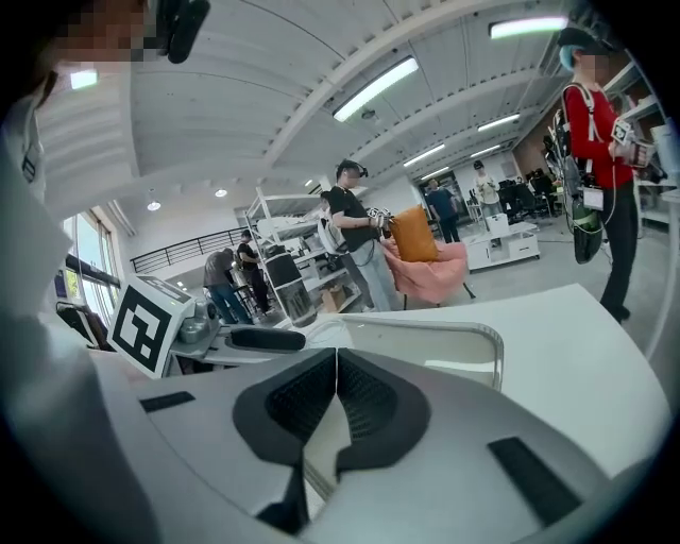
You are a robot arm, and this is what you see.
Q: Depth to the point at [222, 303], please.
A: I'd estimate 7 feet.
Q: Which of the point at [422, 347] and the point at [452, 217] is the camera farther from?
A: The point at [452, 217] is further.
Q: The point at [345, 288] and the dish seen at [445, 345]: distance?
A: They're about 7 feet apart.
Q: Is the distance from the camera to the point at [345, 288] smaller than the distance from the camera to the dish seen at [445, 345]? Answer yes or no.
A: No.
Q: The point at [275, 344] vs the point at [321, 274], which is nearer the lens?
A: The point at [275, 344].
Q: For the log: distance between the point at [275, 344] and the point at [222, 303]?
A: ~9 feet
